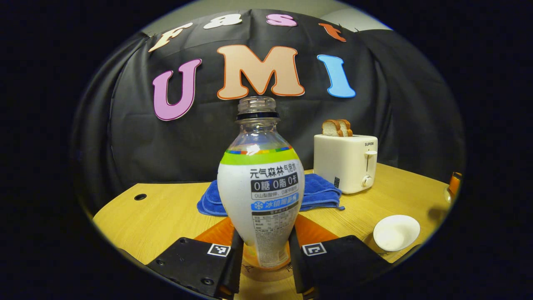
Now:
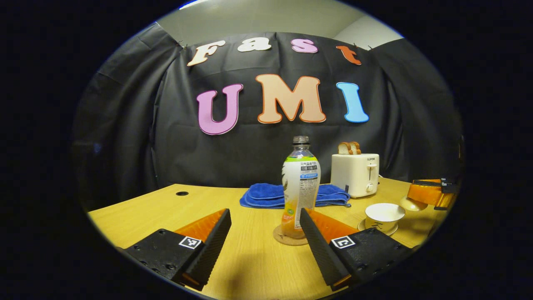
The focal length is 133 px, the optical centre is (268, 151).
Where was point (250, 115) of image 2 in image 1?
[209, 92]
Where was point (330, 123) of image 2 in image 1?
[310, 97]
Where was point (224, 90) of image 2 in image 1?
[180, 68]
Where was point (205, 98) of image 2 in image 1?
[161, 81]
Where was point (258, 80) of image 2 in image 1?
[220, 52]
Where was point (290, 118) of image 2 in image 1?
[259, 92]
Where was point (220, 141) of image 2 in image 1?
[177, 126]
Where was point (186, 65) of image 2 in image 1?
[148, 51]
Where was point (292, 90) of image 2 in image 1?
[262, 60]
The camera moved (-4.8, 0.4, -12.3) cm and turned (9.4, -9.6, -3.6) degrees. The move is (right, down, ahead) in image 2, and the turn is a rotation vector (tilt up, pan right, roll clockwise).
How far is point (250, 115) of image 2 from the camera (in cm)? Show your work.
Same point in image 1: (209, 92)
Lens distortion: too large to triangulate
Estimated depth ≈ 63.9 cm
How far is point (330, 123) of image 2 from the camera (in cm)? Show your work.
Same point in image 1: (310, 97)
Lens distortion: too large to triangulate
Estimated depth ≈ 63.5 cm
